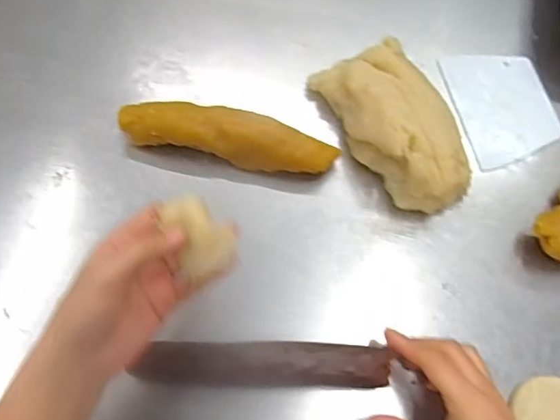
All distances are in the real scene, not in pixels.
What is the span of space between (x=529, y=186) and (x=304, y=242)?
8.15 inches

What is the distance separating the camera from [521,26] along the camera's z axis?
0.555 m

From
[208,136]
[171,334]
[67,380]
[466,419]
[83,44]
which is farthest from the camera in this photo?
[83,44]

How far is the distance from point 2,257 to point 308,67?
345 mm

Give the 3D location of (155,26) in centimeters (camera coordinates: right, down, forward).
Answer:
(-13.1, -18.6, 52.8)

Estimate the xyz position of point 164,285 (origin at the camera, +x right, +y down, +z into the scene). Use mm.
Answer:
(-81, 53, 337)

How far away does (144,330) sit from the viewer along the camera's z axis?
31.7cm

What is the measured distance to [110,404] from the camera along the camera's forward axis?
1.215 feet

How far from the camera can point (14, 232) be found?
440 millimetres

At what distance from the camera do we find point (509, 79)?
517 mm

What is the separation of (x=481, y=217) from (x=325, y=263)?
0.474 ft

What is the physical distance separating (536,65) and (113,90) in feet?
1.374

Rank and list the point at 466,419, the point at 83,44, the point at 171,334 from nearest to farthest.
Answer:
1. the point at 466,419
2. the point at 171,334
3. the point at 83,44

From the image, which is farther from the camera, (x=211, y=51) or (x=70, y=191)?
(x=211, y=51)

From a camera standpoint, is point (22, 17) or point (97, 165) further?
point (22, 17)

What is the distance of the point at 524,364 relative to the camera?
1.352 feet

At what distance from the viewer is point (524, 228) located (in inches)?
17.81

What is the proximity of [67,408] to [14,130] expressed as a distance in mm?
300

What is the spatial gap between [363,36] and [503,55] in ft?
0.459

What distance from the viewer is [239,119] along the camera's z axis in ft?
1.448

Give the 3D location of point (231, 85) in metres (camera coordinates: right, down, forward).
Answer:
(-0.051, -0.123, 0.511)

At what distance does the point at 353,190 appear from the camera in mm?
466

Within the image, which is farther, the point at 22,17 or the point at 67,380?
the point at 22,17
